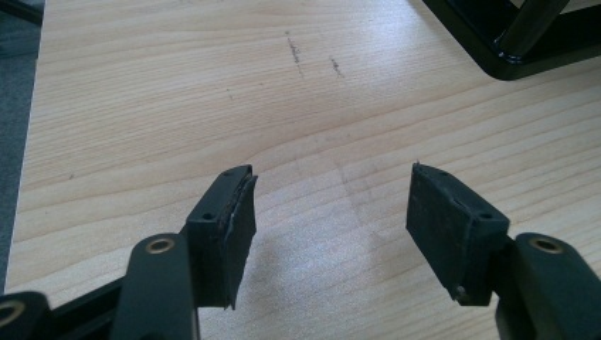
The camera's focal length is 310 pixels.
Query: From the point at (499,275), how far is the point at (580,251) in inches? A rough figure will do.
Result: 4 inches.
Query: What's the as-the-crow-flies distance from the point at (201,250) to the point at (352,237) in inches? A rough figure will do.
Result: 3 inches.
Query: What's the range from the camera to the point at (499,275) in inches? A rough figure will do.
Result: 3 inches.
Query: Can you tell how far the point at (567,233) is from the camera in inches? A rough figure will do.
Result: 5 inches.
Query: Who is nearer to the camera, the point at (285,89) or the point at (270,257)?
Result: The point at (270,257).
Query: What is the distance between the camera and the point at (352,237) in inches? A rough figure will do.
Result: 5 inches.
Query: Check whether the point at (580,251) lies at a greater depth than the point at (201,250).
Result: Yes.
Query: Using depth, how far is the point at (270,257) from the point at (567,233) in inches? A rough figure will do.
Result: 5 inches.
